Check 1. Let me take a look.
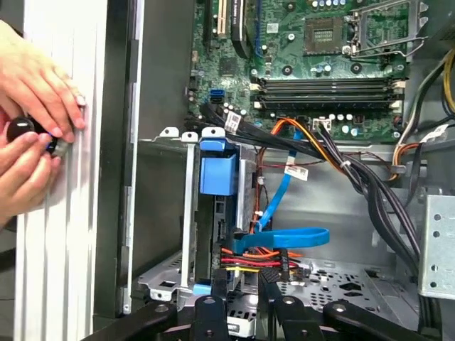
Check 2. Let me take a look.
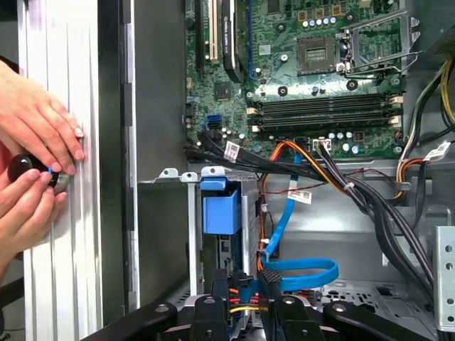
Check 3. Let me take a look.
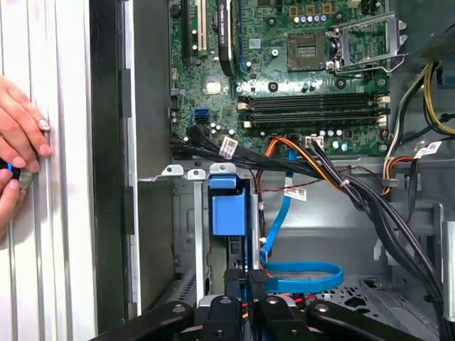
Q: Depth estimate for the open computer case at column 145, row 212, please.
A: 253 millimeters
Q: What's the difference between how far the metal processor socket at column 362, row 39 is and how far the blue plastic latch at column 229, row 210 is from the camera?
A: 124 millimeters
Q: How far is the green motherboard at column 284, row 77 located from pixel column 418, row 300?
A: 263 millimeters
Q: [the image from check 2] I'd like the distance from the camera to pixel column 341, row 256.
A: 328 millimeters
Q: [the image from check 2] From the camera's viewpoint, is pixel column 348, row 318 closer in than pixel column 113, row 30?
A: yes
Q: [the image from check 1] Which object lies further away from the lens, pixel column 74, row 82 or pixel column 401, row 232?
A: pixel column 74, row 82
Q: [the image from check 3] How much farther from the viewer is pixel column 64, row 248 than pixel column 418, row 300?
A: 109 millimeters
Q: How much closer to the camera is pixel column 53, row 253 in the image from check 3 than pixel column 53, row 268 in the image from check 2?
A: 63 millimeters
